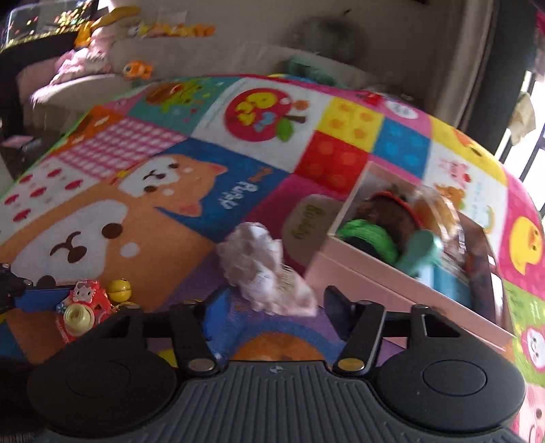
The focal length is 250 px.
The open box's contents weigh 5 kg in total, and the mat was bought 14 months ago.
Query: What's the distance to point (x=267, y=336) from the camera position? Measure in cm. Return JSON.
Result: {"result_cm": 17.2}
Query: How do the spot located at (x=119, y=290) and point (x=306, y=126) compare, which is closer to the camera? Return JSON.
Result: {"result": "spot located at (x=119, y=290)"}
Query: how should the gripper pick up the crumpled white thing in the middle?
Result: Pinch it gently from above, since it looks light and soft.
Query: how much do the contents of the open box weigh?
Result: They weigh 5 kg in total.
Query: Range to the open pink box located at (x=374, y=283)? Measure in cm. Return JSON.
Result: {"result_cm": 16.4}
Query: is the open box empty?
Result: No, there are several colorful items inside it.
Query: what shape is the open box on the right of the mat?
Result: It's rectangular with an open top.
